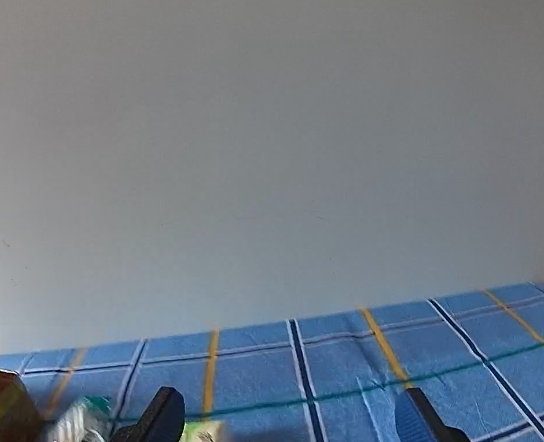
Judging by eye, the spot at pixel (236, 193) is 12.8 inches from the camera.
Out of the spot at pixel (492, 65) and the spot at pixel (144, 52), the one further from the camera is the spot at pixel (492, 65).
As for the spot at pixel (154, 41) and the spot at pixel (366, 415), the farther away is the spot at pixel (154, 41).
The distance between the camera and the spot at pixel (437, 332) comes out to 11.6 inches.
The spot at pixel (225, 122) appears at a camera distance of 12.1 inches.
